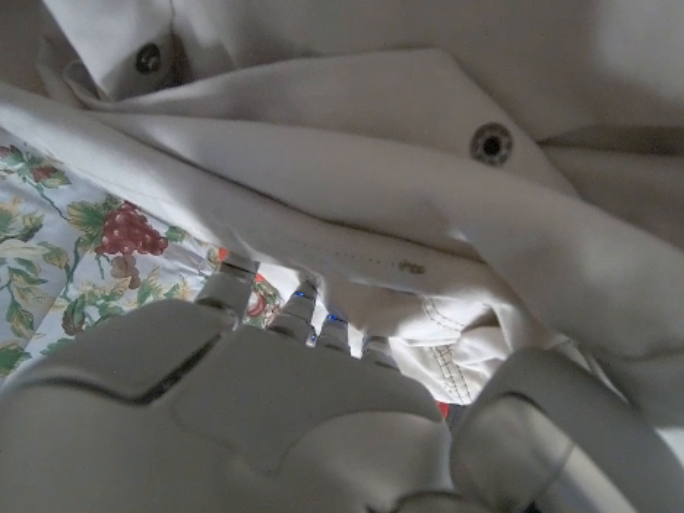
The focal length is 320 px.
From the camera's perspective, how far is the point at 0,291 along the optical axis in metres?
0.453

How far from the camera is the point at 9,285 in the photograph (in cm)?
45.7

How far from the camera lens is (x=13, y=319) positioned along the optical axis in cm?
45.6

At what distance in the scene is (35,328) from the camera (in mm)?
463

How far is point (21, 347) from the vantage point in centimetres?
45.5

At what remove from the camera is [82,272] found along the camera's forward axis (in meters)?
0.493

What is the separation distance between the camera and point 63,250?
19.15 inches

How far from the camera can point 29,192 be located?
1.513ft

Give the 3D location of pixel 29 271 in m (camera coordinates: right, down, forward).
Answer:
(-0.392, 0.018, 0.468)

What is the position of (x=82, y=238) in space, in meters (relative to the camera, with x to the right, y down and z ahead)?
(-0.351, -0.021, 0.497)

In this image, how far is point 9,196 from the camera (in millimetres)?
449
